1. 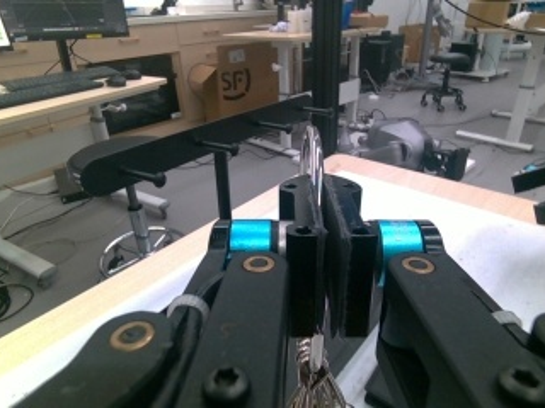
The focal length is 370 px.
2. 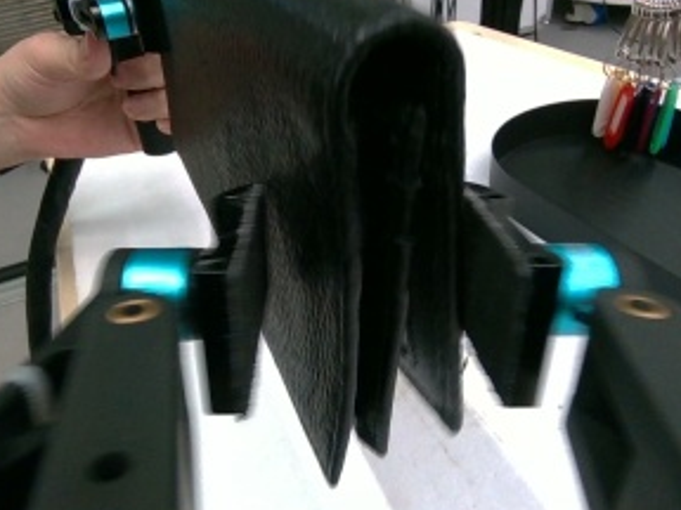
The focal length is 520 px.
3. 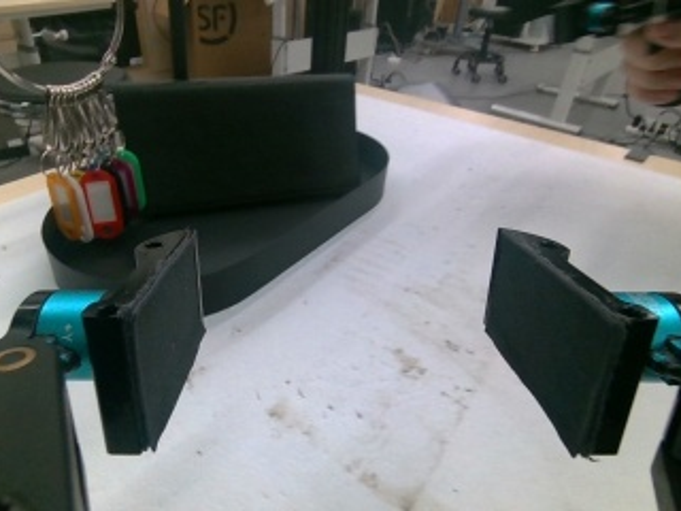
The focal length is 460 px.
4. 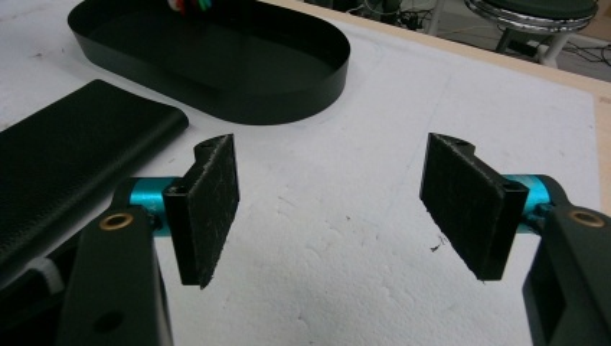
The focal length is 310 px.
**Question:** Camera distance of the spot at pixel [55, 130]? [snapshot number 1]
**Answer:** 1.63 m

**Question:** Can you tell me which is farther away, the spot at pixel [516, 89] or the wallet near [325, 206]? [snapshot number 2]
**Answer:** the spot at pixel [516, 89]

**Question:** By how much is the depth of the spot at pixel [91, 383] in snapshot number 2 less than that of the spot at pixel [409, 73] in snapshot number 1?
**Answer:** 3.71 m

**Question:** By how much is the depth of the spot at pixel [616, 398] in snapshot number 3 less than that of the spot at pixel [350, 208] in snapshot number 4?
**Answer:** 0.13 m

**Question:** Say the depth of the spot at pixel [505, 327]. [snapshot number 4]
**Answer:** 0.15 m

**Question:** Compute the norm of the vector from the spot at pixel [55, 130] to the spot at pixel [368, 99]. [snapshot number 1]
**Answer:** 2.64 m

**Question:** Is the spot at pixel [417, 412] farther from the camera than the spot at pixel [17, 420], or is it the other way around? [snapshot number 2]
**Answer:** the spot at pixel [417, 412]

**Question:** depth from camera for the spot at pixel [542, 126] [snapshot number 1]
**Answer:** 2.64 m

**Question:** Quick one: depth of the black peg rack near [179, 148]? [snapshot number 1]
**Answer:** 0.27 m

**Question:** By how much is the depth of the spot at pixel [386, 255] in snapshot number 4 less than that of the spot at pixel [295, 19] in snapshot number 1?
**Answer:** 1.97 m

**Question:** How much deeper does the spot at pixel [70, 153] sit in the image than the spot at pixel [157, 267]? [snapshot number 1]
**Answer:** 1.23 m

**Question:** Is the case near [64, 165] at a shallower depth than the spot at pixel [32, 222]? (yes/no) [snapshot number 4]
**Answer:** no

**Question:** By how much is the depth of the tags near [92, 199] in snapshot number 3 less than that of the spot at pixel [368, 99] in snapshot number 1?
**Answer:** 3.12 m

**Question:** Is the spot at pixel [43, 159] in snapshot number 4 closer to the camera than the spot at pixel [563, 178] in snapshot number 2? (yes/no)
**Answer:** yes

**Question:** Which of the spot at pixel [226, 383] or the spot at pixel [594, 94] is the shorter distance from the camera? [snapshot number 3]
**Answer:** the spot at pixel [226, 383]

